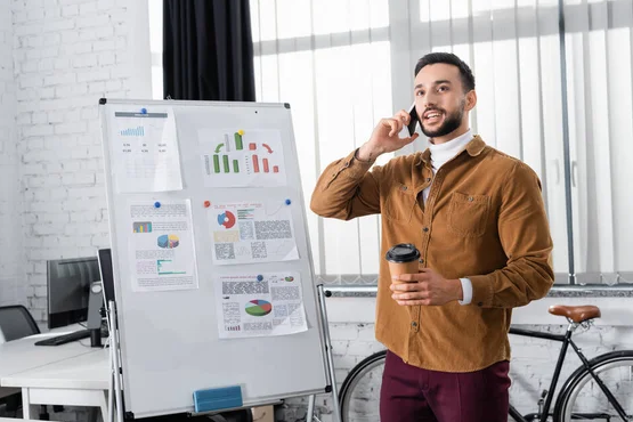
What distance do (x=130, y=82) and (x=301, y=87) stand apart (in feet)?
3.29

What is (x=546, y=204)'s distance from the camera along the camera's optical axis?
3069 mm

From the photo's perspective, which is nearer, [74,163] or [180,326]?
[180,326]

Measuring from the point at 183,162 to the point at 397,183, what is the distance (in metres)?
0.73

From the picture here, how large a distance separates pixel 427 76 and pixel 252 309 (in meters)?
0.91

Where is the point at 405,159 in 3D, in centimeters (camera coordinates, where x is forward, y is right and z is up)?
(198, 26, 15)

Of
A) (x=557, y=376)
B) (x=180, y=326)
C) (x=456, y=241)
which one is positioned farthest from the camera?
(x=557, y=376)

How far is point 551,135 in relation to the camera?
3.08 m

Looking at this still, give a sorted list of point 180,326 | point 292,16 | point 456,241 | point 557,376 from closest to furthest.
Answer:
point 456,241
point 180,326
point 557,376
point 292,16

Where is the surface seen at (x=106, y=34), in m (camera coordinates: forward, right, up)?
(3.80, -1.17, 0.99)

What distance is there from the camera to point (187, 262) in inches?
84.1

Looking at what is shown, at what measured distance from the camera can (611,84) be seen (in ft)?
9.85

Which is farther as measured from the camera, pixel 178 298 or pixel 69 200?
pixel 69 200

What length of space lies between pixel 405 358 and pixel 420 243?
1.01ft

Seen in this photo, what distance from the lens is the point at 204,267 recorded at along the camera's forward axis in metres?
2.15

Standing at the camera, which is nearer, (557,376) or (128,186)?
(128,186)

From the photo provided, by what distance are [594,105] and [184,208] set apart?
76.1 inches

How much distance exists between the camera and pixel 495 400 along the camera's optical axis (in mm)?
1745

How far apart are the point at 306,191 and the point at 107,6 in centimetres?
157

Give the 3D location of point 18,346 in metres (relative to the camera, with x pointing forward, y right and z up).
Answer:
(3.10, -1.36, -0.62)

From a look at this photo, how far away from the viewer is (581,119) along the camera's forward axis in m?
3.04

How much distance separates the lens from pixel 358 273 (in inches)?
131

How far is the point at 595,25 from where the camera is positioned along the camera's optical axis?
3026 mm
